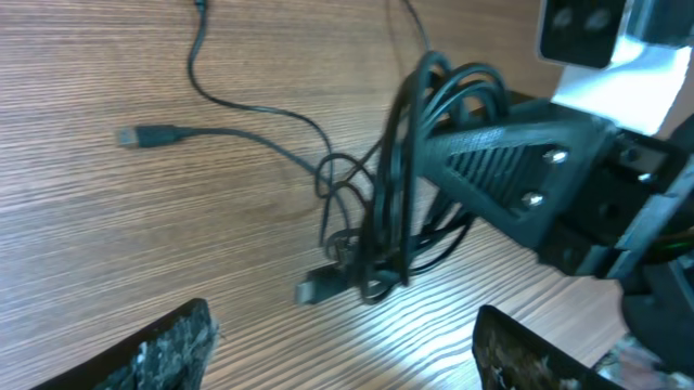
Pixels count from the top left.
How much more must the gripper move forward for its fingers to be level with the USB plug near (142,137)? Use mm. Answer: Estimated 166 millimetres.
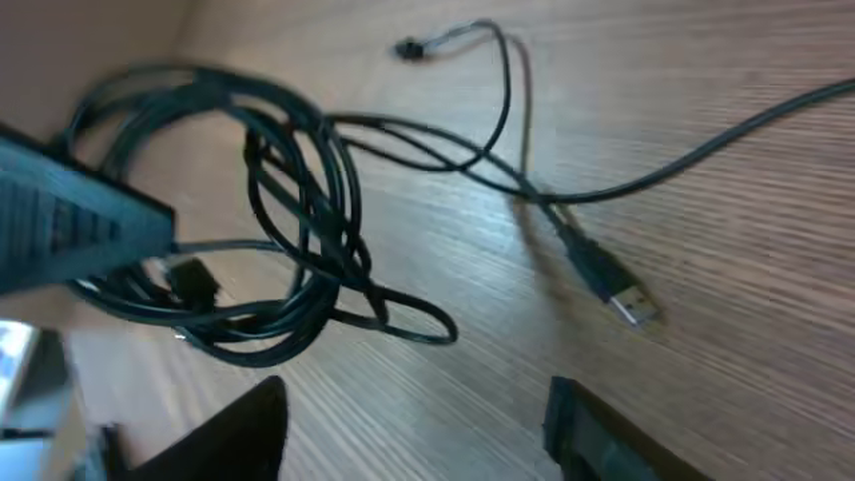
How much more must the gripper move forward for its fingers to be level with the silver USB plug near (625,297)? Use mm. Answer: Estimated 78 millimetres.
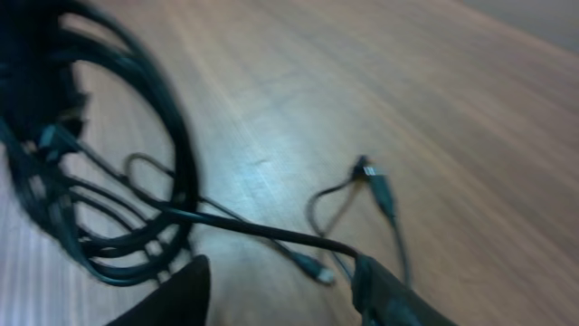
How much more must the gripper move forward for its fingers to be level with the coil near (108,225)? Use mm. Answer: Estimated 113 millimetres.
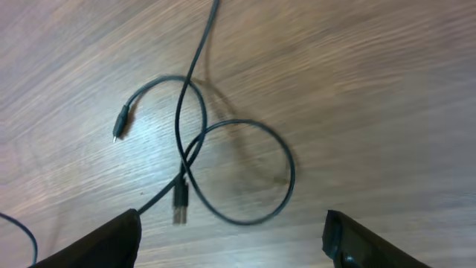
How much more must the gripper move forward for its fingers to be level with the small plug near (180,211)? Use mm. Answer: Estimated 111 millimetres.
